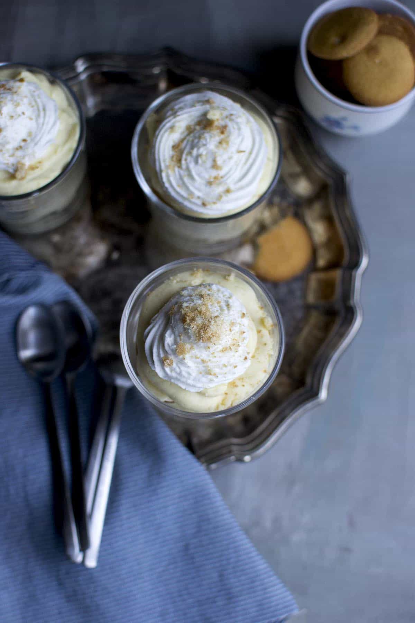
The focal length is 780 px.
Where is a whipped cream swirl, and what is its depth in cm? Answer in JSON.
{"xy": [208, 154], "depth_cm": 40.5}
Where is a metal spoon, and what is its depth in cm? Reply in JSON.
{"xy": [47, 369], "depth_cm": 44.9}
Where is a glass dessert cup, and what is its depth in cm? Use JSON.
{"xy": [190, 224], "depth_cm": 42.4}
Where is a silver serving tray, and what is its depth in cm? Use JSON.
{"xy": [136, 252], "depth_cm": 48.0}
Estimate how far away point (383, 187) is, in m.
0.506
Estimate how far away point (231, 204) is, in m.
0.412
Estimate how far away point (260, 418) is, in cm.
45.8
